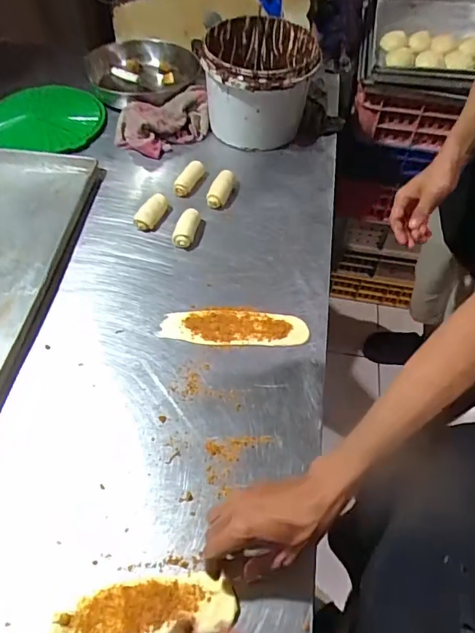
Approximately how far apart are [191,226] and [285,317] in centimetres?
22.7

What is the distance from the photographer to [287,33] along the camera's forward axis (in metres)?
0.941

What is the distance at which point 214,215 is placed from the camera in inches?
33.92

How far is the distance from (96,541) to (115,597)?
64 millimetres

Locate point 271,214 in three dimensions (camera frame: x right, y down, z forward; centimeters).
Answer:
(6.1, -18.4, 85.3)

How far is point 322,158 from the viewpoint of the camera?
96.1 cm

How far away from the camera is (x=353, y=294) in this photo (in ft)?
5.750

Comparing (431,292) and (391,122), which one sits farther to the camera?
(391,122)

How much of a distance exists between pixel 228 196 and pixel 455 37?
78.3 centimetres

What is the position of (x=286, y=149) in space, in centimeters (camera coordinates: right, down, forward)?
(10.1, -34.4, 97.3)

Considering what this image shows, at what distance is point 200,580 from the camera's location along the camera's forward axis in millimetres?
520

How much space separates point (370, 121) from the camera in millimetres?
1214

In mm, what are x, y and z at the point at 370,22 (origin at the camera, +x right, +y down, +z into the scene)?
(355, -788, 1266)

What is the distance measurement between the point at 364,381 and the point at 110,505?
1.153 meters

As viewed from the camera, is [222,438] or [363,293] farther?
[363,293]

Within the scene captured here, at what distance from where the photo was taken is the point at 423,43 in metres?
1.125

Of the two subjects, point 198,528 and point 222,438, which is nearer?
point 198,528

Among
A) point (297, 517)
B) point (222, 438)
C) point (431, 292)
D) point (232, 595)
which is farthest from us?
point (431, 292)

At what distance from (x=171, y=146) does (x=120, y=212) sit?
19.3cm

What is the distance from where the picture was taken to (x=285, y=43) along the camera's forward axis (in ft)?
3.208

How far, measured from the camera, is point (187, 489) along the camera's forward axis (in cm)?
58.0

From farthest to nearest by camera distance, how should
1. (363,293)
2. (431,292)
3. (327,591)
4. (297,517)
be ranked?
(363,293), (327,591), (431,292), (297,517)

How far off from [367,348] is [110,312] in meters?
1.085
